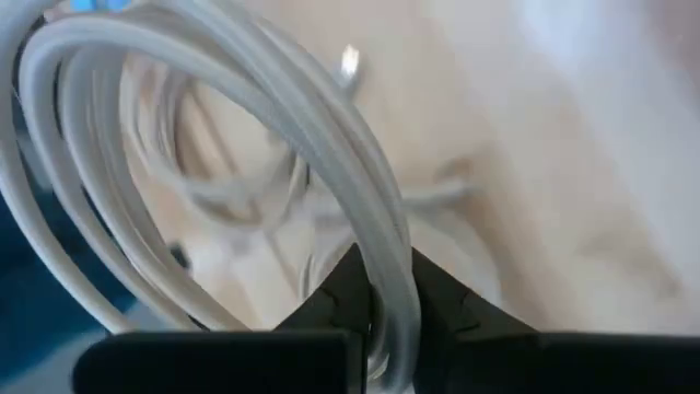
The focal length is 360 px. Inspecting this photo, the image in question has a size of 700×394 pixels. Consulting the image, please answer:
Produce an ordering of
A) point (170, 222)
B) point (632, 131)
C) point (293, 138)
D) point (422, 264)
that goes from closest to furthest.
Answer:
point (293, 138)
point (422, 264)
point (632, 131)
point (170, 222)

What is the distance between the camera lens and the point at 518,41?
199 mm

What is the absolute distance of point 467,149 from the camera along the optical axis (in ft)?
0.714

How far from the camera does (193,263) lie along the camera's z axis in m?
0.307

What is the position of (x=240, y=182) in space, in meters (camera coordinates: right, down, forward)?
(-0.087, -0.014, 0.278)

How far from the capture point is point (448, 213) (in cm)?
22.7

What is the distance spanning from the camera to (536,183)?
8.17 inches

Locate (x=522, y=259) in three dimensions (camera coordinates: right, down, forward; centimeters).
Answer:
(10.4, 3.7, 21.7)

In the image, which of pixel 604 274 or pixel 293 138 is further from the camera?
pixel 604 274

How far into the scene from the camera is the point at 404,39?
220 mm

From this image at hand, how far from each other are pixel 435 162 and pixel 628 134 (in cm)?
10.2

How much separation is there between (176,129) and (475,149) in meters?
0.233

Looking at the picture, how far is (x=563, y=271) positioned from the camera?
21.0 centimetres

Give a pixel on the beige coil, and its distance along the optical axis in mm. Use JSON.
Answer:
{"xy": [385, 275], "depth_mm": 75}

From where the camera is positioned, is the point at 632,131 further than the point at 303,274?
No

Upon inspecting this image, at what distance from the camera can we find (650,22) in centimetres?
17.9

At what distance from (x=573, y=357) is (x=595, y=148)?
0.655 feet

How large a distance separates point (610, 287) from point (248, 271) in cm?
24.8
